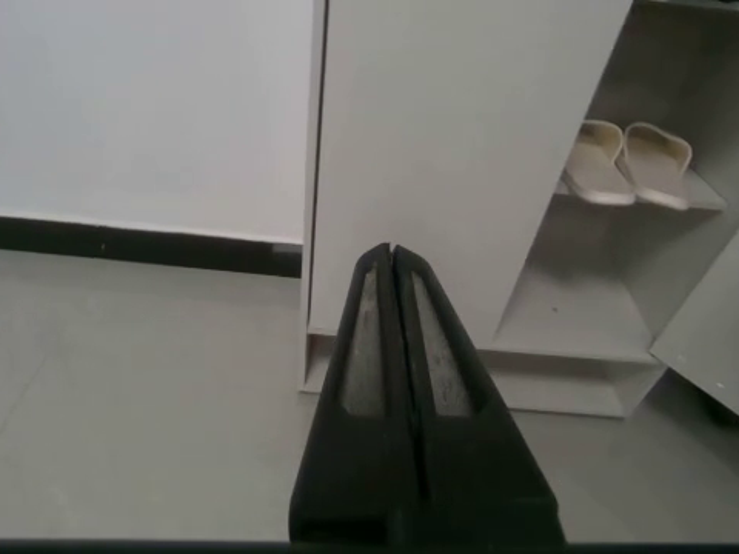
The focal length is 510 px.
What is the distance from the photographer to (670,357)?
634 mm

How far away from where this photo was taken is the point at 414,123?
0.438 m

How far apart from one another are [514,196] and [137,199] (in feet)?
1.901

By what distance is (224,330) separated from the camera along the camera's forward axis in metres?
0.762

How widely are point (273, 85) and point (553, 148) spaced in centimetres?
38.8

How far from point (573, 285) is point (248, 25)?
22.13 inches

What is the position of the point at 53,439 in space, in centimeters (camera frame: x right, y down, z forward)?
(-39.1, 20.1, 60.9)

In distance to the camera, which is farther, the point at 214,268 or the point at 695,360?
the point at 214,268

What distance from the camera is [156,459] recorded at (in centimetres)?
60.8

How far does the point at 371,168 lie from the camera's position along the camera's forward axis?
0.463m

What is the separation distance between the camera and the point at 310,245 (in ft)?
1.685

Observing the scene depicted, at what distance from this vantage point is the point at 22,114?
698mm

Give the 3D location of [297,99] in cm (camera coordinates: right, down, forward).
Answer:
(-9.7, -23.9, 68.2)

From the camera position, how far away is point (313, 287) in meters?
0.549

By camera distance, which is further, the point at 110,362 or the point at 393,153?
the point at 110,362

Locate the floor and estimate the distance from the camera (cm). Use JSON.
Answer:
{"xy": [62, 402], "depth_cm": 64.5}

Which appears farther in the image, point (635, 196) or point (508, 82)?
point (635, 196)

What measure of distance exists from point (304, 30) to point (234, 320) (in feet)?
1.381
